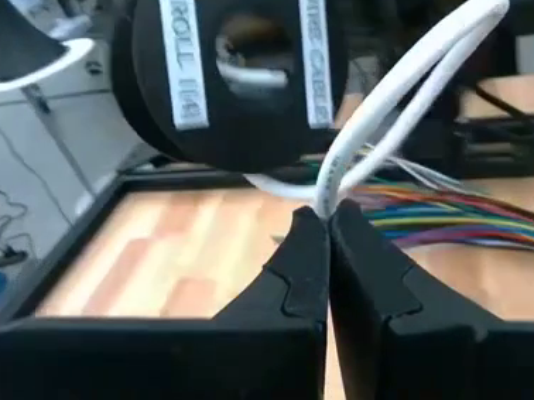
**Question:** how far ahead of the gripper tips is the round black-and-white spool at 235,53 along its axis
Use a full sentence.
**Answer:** Along the tool axis, the round black-and-white spool at 235,53 sits beyond the tool tip by 4.2 centimetres.

